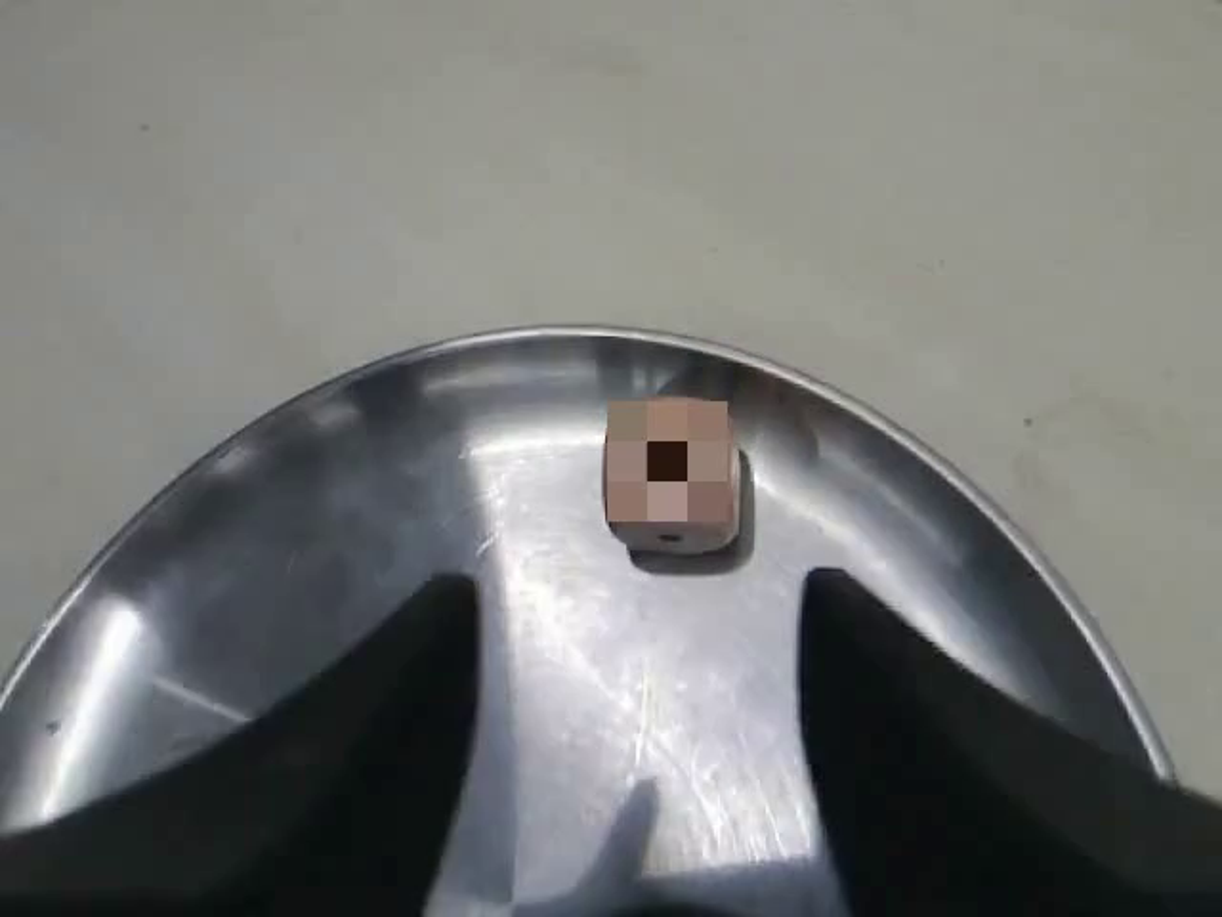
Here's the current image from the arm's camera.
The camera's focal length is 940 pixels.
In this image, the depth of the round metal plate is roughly 21 centimetres.
